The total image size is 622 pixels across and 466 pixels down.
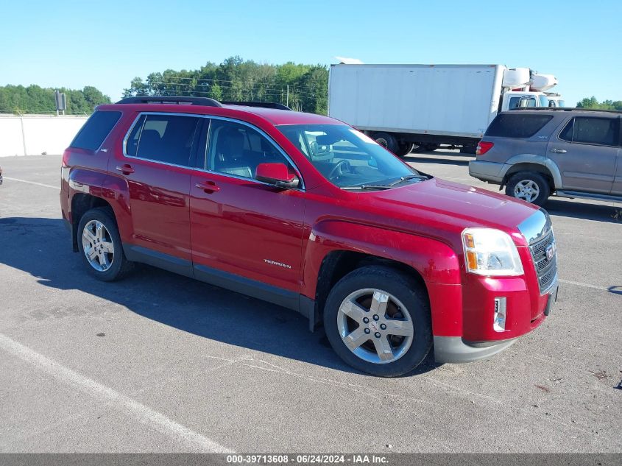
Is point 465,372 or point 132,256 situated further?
point 132,256

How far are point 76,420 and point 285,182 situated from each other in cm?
212

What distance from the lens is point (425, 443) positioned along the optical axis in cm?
298

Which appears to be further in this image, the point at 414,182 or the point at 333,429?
the point at 414,182

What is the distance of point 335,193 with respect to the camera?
153 inches

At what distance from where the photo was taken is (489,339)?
3.43 meters

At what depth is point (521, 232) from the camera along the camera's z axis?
11.7 feet

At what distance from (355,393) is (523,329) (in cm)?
122

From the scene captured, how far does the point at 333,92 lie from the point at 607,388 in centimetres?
2123

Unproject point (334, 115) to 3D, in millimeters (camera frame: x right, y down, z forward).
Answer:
(1066, -5297, 23469)

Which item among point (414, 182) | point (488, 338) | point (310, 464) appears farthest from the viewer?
point (414, 182)

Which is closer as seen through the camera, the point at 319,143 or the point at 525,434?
the point at 525,434

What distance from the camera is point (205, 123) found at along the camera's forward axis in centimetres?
473

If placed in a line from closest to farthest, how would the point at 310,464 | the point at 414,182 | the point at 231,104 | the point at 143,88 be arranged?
1. the point at 310,464
2. the point at 414,182
3. the point at 231,104
4. the point at 143,88

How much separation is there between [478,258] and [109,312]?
3.30 m

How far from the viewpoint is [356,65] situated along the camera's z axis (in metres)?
22.8

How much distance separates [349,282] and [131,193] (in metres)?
2.58

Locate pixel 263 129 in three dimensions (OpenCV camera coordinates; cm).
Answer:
(-40, -87, 437)

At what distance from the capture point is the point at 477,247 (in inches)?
133

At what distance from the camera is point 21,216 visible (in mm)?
8773

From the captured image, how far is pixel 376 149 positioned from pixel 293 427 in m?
2.89

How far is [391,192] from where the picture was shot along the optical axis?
4000mm

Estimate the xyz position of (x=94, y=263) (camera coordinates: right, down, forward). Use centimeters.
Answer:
(-237, 34, 568)
